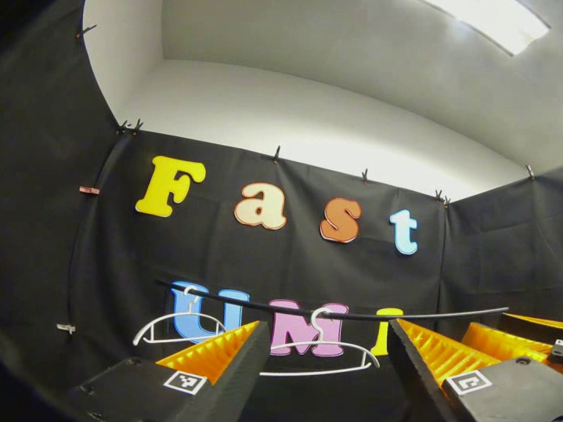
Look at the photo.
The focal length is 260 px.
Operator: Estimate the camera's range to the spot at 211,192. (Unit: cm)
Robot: 112.1 centimeters
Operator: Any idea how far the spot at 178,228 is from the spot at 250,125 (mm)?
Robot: 1140 millimeters
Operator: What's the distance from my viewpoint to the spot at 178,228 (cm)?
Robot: 103.2 centimeters
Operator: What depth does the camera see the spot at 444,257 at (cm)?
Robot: 119.0 centimeters
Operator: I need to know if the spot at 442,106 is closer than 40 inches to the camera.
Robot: Nope
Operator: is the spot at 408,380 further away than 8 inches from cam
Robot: Nope
